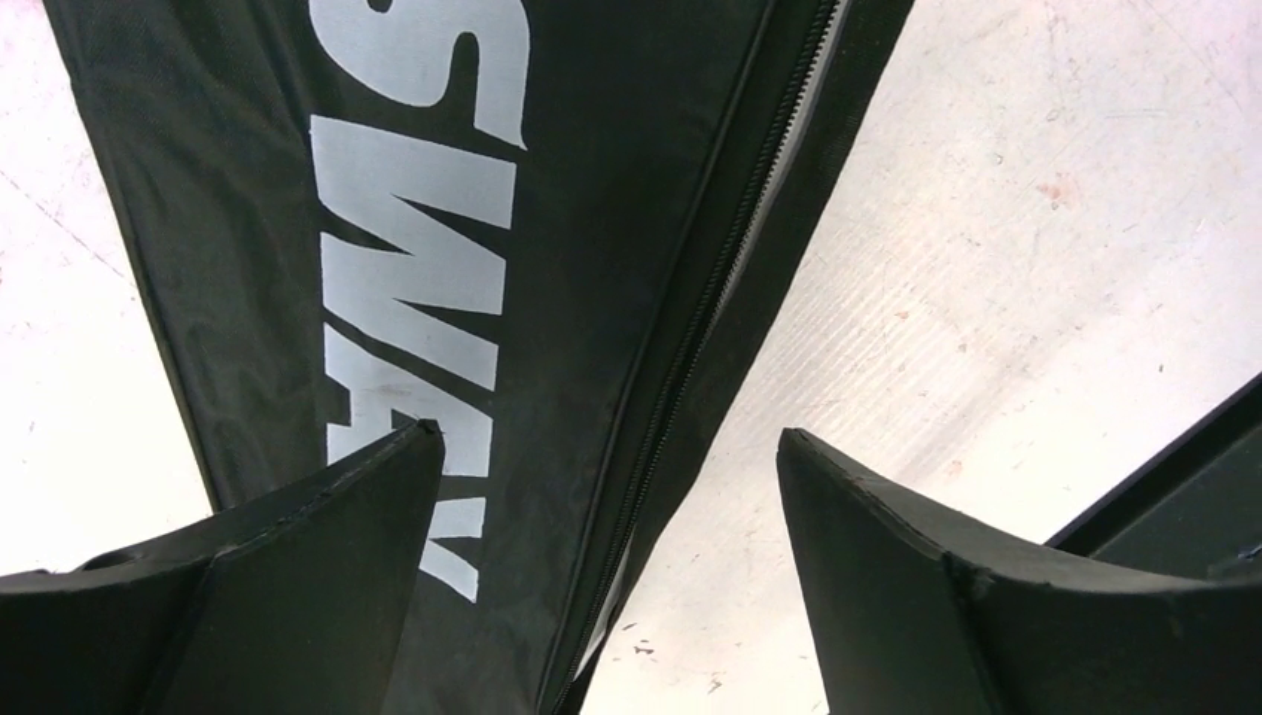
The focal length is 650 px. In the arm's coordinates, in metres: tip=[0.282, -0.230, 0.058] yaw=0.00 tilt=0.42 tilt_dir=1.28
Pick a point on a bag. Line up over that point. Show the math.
Bag: pixel (471, 200)
Where the gripper would land: (591, 346)
Gap right in the image ≈ -0.030 m
Gap up in the image ≈ 0.045 m
Image right, in the arm's axes = (cos(yaw), sin(yaw)) = (cos(0.00), sin(0.00)) = (1.000, 0.000)
Image up, in the arm's axes = (-sin(yaw), cos(yaw)) = (0.000, 1.000)
Move = gap right × image right + gap up × image up = -0.030 × (1.000, 0.000) + 0.045 × (0.000, 1.000) = (-0.030, 0.045) m
Goal = tip + move = (0.282, -0.230) + (-0.030, 0.045) = (0.252, -0.185) m
Distance to move = √((-0.030)² + 0.045²) = 0.054 m
Lined up already (within 0.02 m)? 0.054 ≥ 0.02, so no
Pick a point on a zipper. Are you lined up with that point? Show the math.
Zipper: pixel (777, 149)
Where the gripper would land: (591, 346)
Gap right in the image ≈ 0.051 m
Gap up in the image ≈ 0.056 m
Image right, in the arm's axes = (cos(yaw), sin(yaw)) = (cos(0.00), sin(0.00)) = (1.000, 0.000)
Image up, in the arm's axes = (-sin(yaw), cos(yaw)) = (0.000, 1.000)
Move = gap right × image right + gap up × image up = 0.051 × (1.000, 0.000) + 0.056 × (0.000, 1.000) = (0.051, 0.056) m
Goal = tip + move = (0.282, -0.230) + (0.051, 0.056) = (0.333, -0.174) m
Distance to move = √(0.051² + 0.056²) = 0.076 m
Lined up (within 0.02 m)? 0.076 ≥ 0.02, so no
